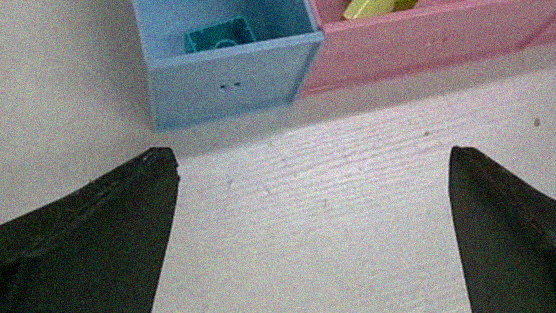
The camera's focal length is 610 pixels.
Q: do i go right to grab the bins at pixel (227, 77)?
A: no
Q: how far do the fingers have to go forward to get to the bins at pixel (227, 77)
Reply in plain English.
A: 90 mm or so.
